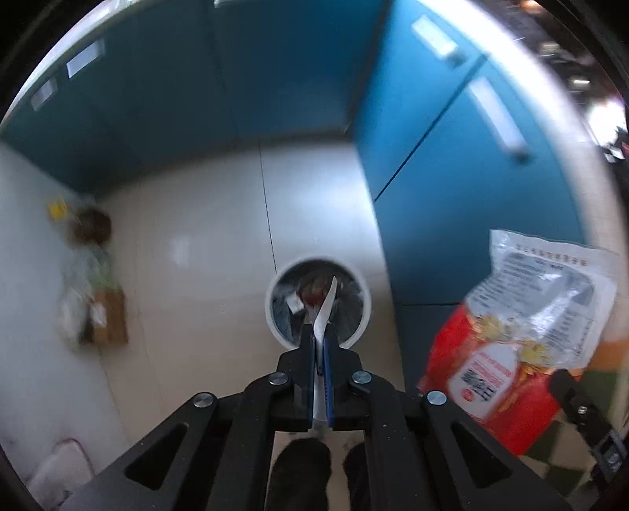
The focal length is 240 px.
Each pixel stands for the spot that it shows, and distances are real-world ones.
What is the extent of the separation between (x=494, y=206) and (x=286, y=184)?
29.05 inches

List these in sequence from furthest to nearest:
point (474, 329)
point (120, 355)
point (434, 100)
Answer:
point (120, 355) > point (434, 100) > point (474, 329)

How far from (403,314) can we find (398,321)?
2.02 inches

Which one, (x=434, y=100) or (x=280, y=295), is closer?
(x=434, y=100)

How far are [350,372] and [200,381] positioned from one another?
33.88 inches

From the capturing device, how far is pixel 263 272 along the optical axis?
0.807 meters

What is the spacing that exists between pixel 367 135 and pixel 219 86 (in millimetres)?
484

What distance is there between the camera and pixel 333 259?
1.868ft

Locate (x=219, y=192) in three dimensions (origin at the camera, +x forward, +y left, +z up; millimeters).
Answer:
(840, 369, 296)

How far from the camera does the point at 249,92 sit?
541mm

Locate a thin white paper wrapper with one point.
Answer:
[325,311]

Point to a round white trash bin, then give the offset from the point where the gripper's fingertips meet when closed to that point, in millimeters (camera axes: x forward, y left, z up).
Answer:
(364, 291), offset (424, -116, -20)

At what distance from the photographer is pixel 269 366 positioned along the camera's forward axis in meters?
0.759

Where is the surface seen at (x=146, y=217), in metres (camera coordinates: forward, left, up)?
(0.799, 0.702, 0.214)

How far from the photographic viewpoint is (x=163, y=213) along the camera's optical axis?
31.83 inches

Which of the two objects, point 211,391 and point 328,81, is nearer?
point 328,81

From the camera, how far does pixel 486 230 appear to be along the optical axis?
0.969 feet

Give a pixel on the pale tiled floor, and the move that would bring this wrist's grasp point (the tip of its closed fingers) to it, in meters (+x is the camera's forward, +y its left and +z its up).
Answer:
(205,236), offset (0.680, 0.406, 0.153)

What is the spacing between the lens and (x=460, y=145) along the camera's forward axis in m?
0.302

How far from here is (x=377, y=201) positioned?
72.7 centimetres
